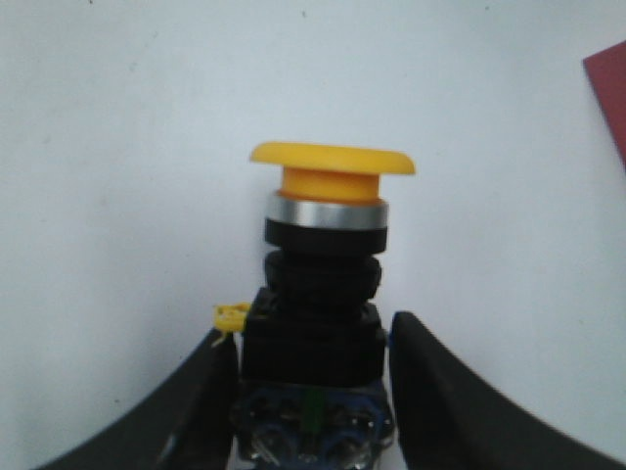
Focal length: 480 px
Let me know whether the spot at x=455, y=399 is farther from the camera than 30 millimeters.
Yes.

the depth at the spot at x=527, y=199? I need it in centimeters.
18.9 centimeters.

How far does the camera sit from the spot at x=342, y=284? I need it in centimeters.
10.3 centimeters.

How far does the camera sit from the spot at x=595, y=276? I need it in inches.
7.6 inches.

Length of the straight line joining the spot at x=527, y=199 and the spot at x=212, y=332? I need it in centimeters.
13.9 centimeters.

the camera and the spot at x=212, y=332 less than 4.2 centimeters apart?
No.

